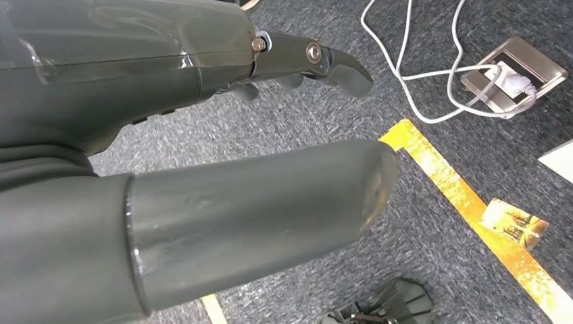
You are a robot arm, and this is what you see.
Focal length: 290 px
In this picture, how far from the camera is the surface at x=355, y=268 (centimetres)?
73.0 centimetres.
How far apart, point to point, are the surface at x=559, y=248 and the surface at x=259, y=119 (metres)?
0.786 metres
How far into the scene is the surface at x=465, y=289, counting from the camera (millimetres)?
About 630 millimetres from the camera.
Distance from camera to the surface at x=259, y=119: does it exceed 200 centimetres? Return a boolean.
false
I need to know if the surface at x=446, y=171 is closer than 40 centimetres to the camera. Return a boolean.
false
